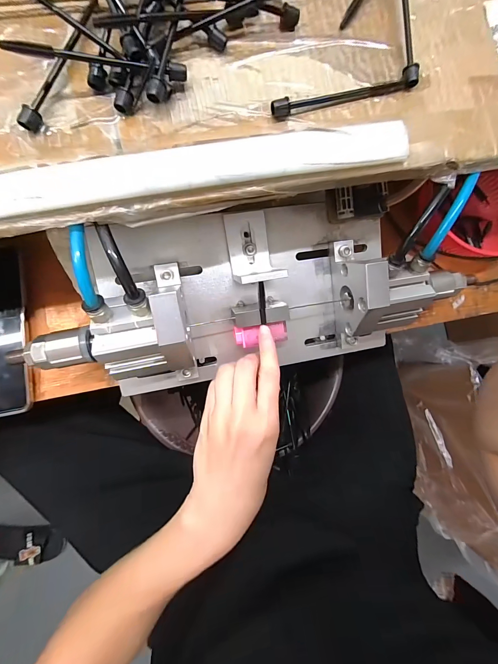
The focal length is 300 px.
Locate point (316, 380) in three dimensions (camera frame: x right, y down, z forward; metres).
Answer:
(0.115, 0.080, 0.507)

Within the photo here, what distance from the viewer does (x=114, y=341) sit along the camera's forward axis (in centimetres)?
22.4

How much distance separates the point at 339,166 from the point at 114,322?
194 millimetres

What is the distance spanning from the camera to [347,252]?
0.907 ft

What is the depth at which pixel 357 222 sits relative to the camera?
289 millimetres

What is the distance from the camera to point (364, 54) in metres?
0.199

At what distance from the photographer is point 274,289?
0.293 meters

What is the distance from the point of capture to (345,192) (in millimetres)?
256

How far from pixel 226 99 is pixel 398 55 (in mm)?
134

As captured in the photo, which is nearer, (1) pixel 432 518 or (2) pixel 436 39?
(2) pixel 436 39

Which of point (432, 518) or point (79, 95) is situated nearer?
point (79, 95)

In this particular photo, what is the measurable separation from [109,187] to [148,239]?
0.091 m

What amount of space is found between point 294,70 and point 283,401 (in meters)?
0.390

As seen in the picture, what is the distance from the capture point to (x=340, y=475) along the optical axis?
0.456 meters

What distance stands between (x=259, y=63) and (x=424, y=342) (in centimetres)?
68.9

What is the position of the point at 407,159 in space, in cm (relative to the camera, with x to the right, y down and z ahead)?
(11.3, -12.4, 19.9)

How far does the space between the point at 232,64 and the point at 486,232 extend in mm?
353

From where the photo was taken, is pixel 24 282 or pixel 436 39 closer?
pixel 436 39

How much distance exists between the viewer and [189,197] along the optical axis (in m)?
0.191

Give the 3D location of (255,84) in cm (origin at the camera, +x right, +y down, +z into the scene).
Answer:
(0.4, -17.4, 19.6)

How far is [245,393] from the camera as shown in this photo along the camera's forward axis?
0.779 feet

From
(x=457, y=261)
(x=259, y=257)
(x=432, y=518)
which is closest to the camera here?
(x=259, y=257)

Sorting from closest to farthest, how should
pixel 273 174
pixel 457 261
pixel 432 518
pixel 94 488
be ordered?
1. pixel 273 174
2. pixel 457 261
3. pixel 94 488
4. pixel 432 518
